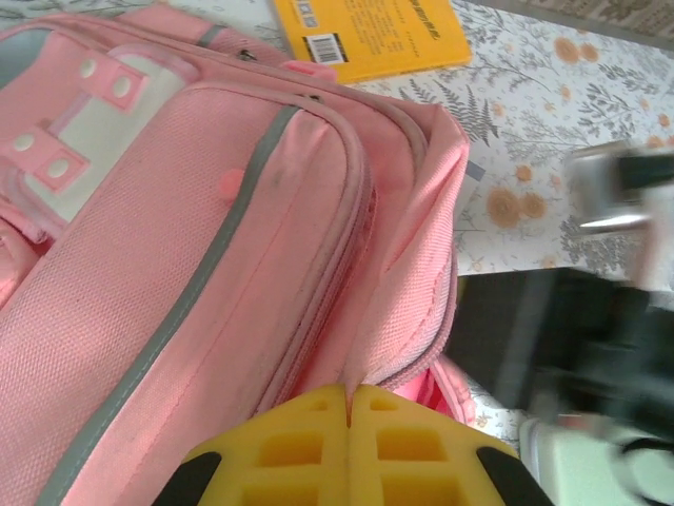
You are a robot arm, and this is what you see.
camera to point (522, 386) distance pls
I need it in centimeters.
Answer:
16.8
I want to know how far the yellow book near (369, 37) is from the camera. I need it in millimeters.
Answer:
427
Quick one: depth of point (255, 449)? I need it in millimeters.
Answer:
67
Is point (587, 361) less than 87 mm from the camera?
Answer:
no
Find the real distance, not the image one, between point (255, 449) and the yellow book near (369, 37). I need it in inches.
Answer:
17.5
